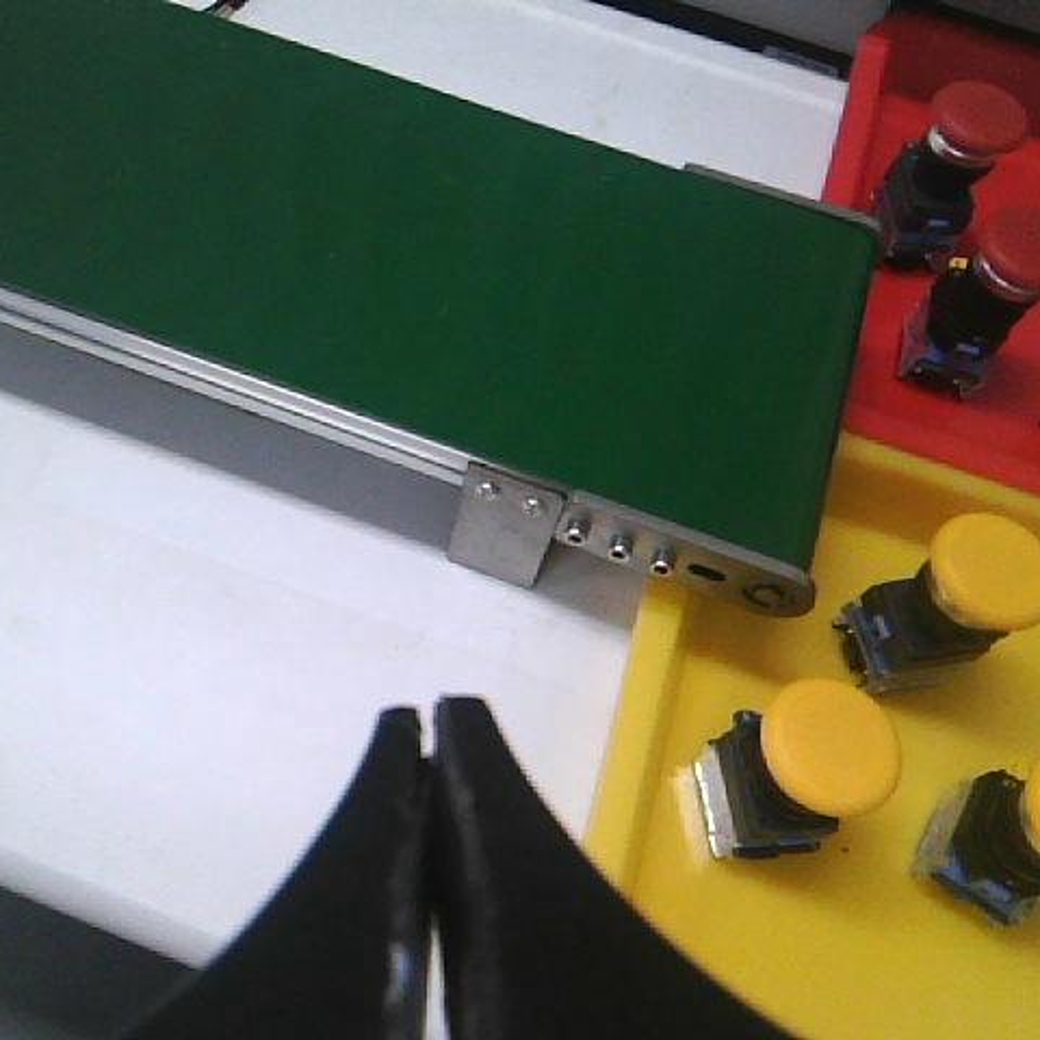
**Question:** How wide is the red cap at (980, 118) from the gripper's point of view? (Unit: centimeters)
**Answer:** Approximately 4 cm

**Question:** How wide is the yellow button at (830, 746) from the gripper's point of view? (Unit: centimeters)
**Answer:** Approximately 4 cm

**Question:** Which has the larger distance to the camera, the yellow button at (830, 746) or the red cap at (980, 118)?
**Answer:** The red cap

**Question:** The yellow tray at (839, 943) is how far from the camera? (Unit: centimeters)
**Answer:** Approximately 34 cm

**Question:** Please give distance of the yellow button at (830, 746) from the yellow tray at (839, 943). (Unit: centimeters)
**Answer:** Approximately 9 cm

